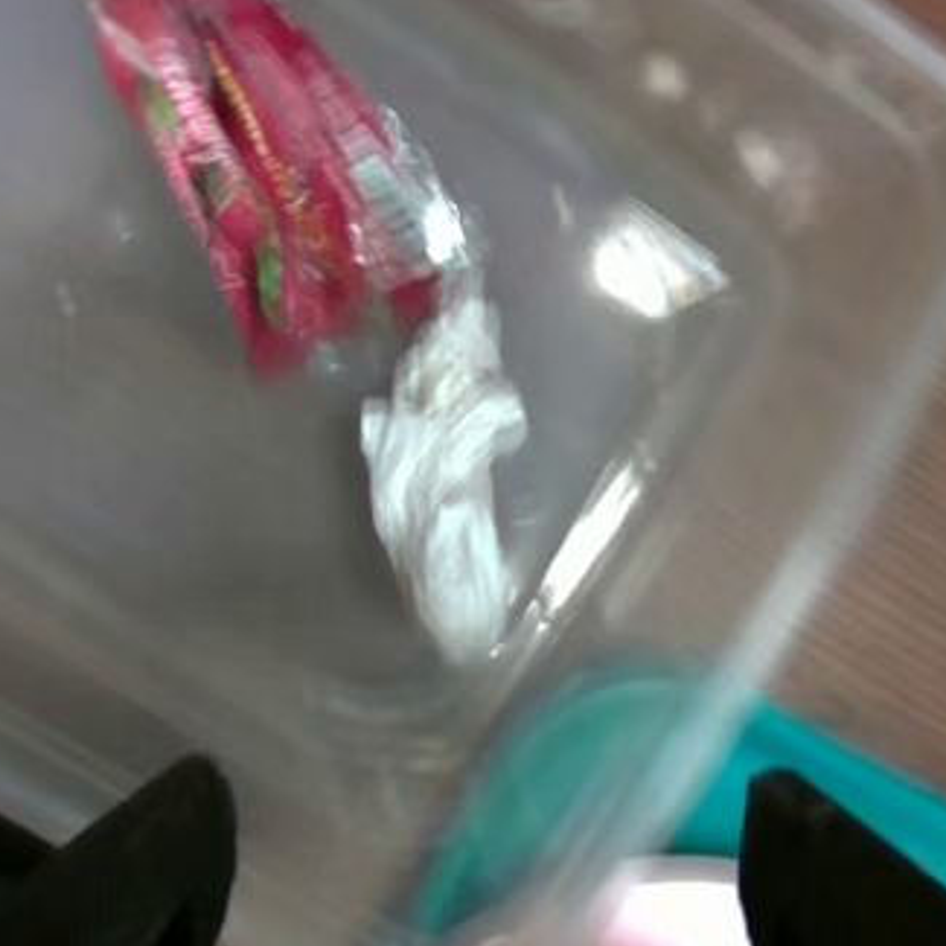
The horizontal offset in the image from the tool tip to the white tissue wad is 11 mm left.
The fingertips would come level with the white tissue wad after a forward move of 151 mm.
